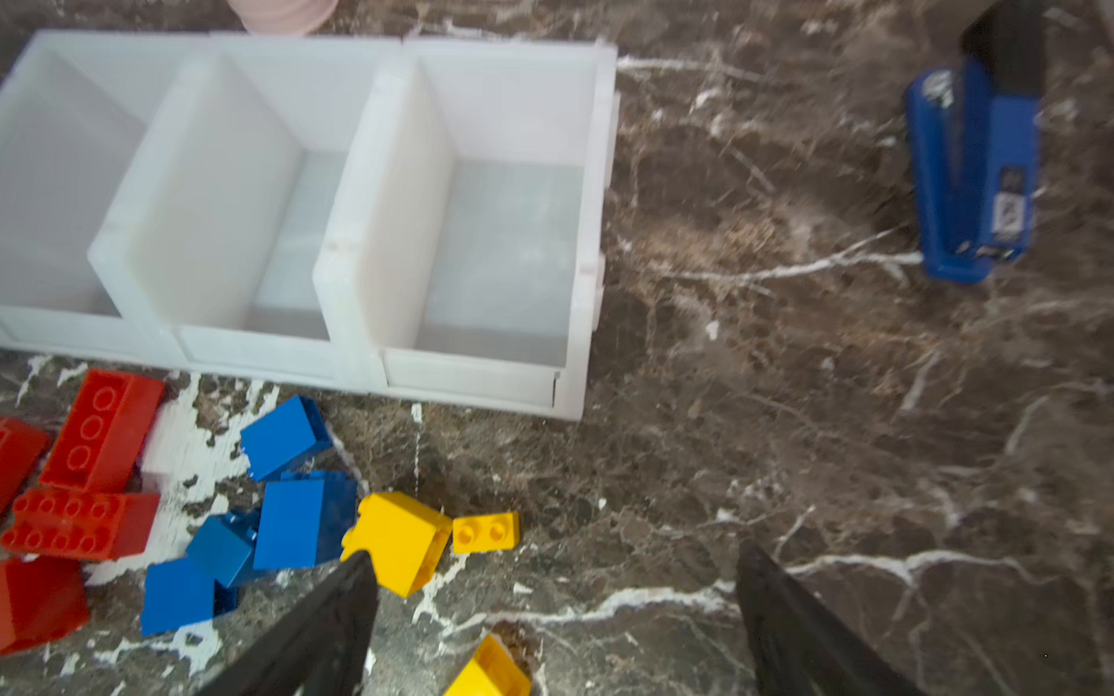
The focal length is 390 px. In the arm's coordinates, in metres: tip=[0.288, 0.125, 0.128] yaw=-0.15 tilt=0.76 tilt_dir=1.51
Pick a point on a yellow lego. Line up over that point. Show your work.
Yellow lego: at (400, 530)
Spot straight below the gripper: (571, 514)
Gap right in the picture ≈ -0.083 m
Gap up in the picture ≈ -0.004 m
Picture right, in the arm's axes = (cos(yaw), sin(yaw)) = (cos(-0.15), sin(-0.15)) = (0.989, -0.149)
Picture up, in the arm's axes = (-sin(yaw), cos(yaw)) = (0.149, 0.989)
Move = gap right × picture right + gap up × picture up = -0.083 × (0.989, -0.149) + (-0.004) × (0.149, 0.989) = (-0.083, 0.008) m
Goal = tip + move = (0.288, 0.125) + (-0.083, 0.008) = (0.205, 0.133) m
Length of the move = √((-0.083)² + 0.008²) = 0.083 m
Lined up before the move (within 0.02 m)? 0.083 ≥ 0.02, so no
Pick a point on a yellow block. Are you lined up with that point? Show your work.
Yellow block: at (489, 532)
Spot straight below the gripper: (571, 514)
Gap right in the picture ≈ -0.042 m
Gap up in the picture ≈ -0.006 m
Picture right, in the arm's axes = (cos(yaw), sin(yaw)) = (cos(-0.15), sin(-0.15)) = (0.989, -0.149)
Picture up, in the arm's axes = (-sin(yaw), cos(yaw)) = (0.149, 0.989)
Move = gap right × picture right + gap up × picture up = -0.042 × (0.989, -0.149) + (-0.006) × (0.149, 0.989) = (-0.042, 0.000) m
Goal = tip + move = (0.288, 0.125) + (-0.042, 0.000) = (0.246, 0.125) m
Length of the move = √((-0.042)² + 0.000²) = 0.042 m
Lined up (within 0.02 m)? 0.042 ≥ 0.02, so no
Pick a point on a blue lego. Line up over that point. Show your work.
Blue lego: at (307, 520)
Spot straight below the gripper: (571, 514)
Gap right in the picture ≈ -0.133 m
Gap up in the picture ≈ 0.001 m
Picture right, in the arm's axes = (cos(yaw), sin(yaw)) = (cos(-0.15), sin(-0.15)) = (0.989, -0.149)
Picture up, in the arm's axes = (-sin(yaw), cos(yaw)) = (0.149, 0.989)
Move = gap right × picture right + gap up × picture up = -0.133 × (0.989, -0.149) + 0.001 × (0.149, 0.989) = (-0.131, 0.021) m
Goal = tip + move = (0.288, 0.125) + (-0.131, 0.021) = (0.157, 0.146) m
Length of the move = √((-0.131)² + 0.021²) = 0.133 m
Lined up before the move (within 0.02 m)? 0.133 ≥ 0.02, so no
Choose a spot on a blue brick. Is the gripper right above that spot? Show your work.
Blue brick: at (183, 595)
Spot straight below the gripper: (571, 514)
Gap right in the picture ≈ -0.206 m
Gap up in the picture ≈ -0.035 m
Picture right, in the arm's axes = (cos(yaw), sin(yaw)) = (cos(-0.15), sin(-0.15)) = (0.989, -0.149)
Picture up, in the arm's axes = (-sin(yaw), cos(yaw)) = (0.149, 0.989)
Move = gap right × picture right + gap up × picture up = -0.206 × (0.989, -0.149) + (-0.035) × (0.149, 0.989) = (-0.209, -0.004) m
Goal = tip + move = (0.288, 0.125) + (-0.209, -0.004) = (0.079, 0.121) m
Length of the move = √((-0.209)² + (-0.004)²) = 0.209 m
Lined up (within 0.02 m)? 0.209 ≥ 0.02, so no
